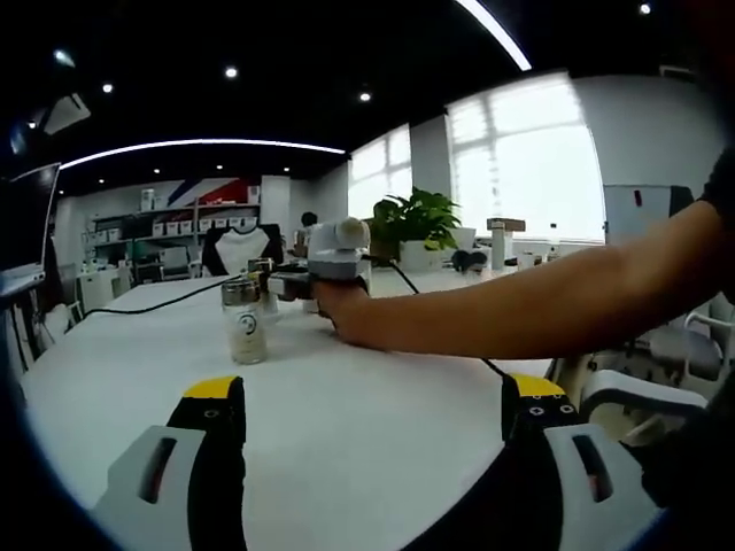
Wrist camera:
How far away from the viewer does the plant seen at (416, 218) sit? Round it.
~96 centimeters
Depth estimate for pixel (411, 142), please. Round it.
~300 centimeters
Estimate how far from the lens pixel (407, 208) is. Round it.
~100 centimeters
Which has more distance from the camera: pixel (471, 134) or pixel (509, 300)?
pixel (471, 134)
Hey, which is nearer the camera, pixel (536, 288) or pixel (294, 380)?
pixel (536, 288)
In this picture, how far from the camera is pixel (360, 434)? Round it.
~13 centimeters
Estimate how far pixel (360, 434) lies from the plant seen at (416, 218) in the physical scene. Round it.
~91 centimeters
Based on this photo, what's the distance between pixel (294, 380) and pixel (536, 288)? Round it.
~22 centimeters
